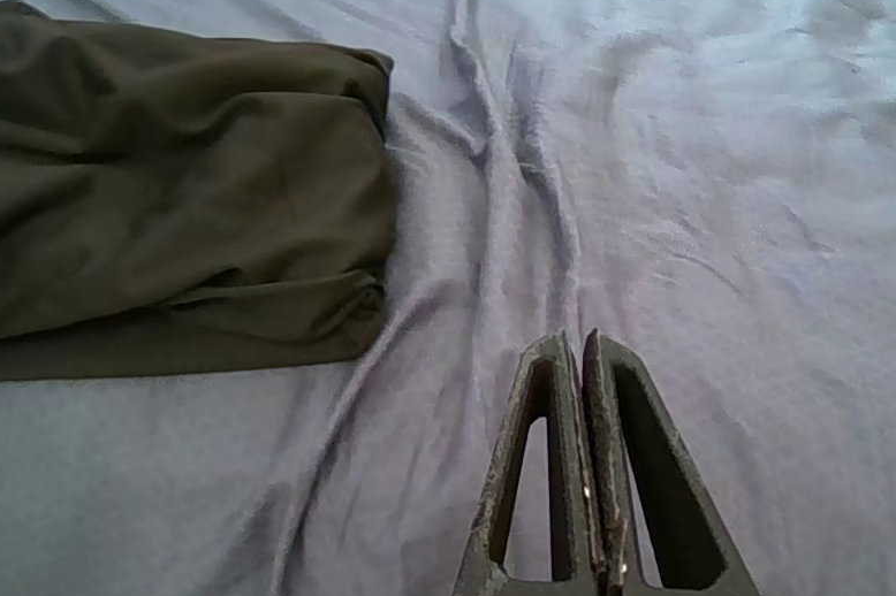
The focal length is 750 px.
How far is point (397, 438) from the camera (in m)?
0.29
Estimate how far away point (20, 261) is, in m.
0.29
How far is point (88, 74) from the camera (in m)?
0.31
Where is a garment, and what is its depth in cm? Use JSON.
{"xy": [71, 184], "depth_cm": 30.3}
